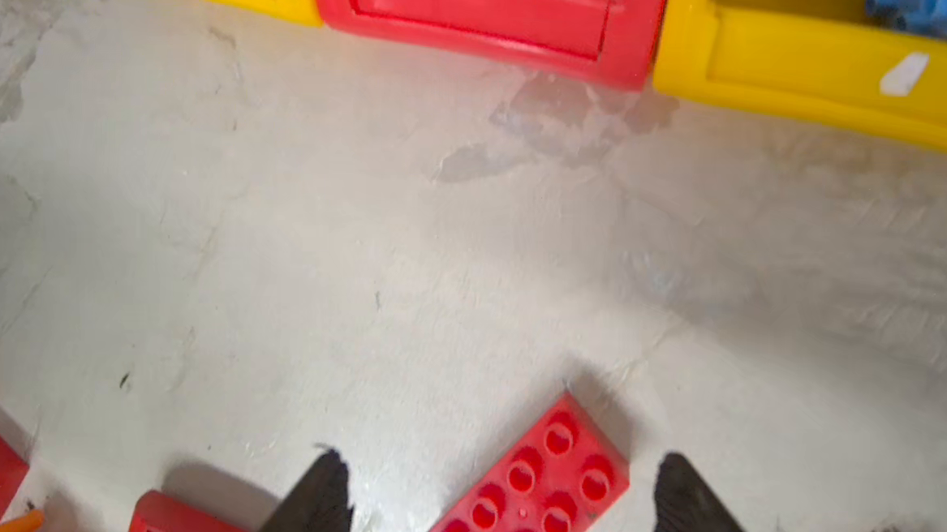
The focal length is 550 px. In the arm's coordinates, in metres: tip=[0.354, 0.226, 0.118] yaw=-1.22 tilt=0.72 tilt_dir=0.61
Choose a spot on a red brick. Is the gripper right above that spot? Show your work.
Red brick: at (527, 508)
Spot straight below the gripper: (562, 417)
Gap right in the picture: about -0.012 m
Gap up in the picture: about -0.027 m
Picture right, in the arm's axes = (cos(yaw), sin(yaw)) = (cos(-1.22), sin(-1.22)) = (0.344, -0.939)
Picture up, in the arm's axes = (-sin(yaw), cos(yaw)) = (0.939, 0.344)
Move = gap right * picture right + gap up * picture up = -0.012 * (0.344, -0.939) + (-0.027) * (0.939, 0.344) = (-0.029, 0.002) m
New position = tip + move = (0.354, 0.226) + (-0.029, 0.002) = (0.325, 0.228) m
Length of the move = sqrt((-0.029)^2 + 0.002^2) = 0.029 m
Lined up (within 0.02 m)? 0.029 >= 0.02, so no
